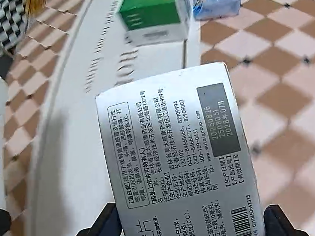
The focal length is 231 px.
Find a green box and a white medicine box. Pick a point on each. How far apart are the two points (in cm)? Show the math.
Green box: pixel (153, 8), depth ≈ 25.6 cm
White medicine box: pixel (183, 188), depth ≈ 10.9 cm
Offset across the image ≈ 20.3 cm
Depth offset = 25.6 - 10.9 = 14.7 cm
Straight-line distance = √(offset across the image² + depth offset²) = √(20.3² + 14.7²) = 25.1 cm
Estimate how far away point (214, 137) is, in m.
0.111
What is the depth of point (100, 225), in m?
0.095
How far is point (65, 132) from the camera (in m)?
0.307
